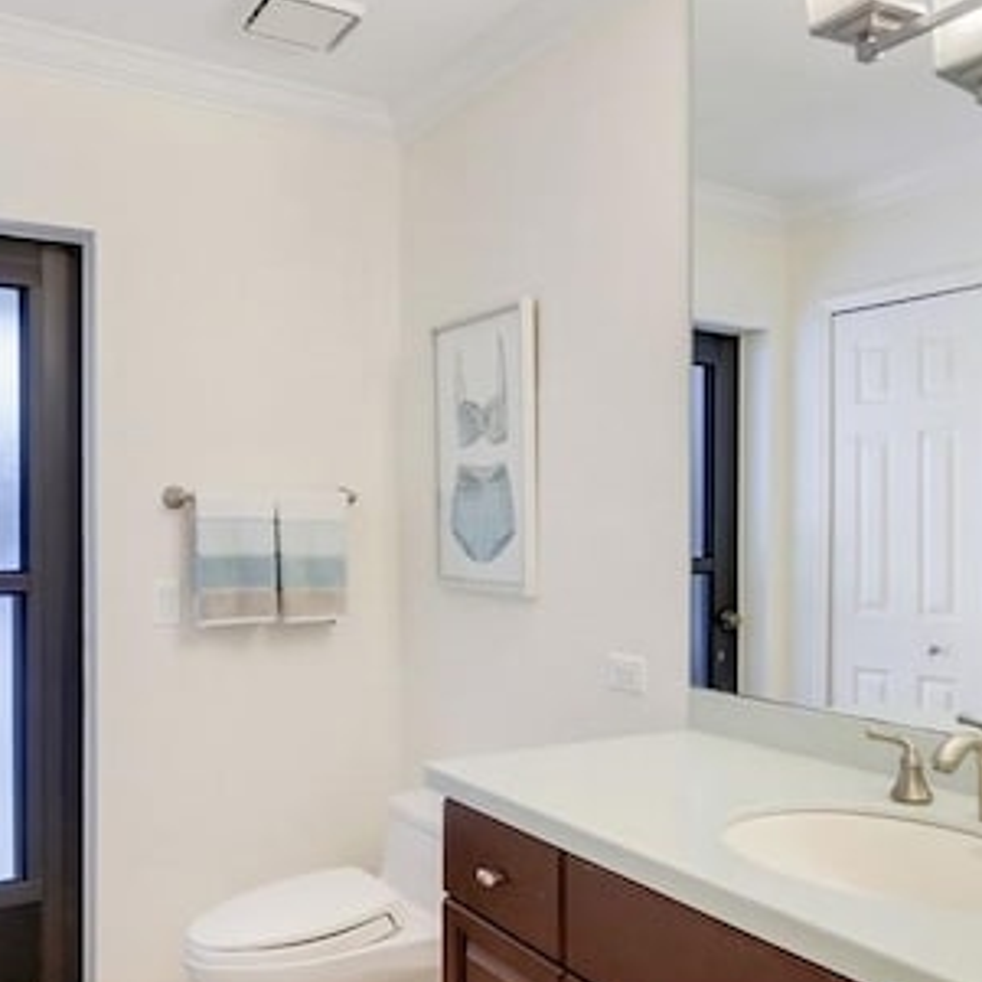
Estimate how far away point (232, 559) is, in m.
2.654
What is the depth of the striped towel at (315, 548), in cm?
275.6
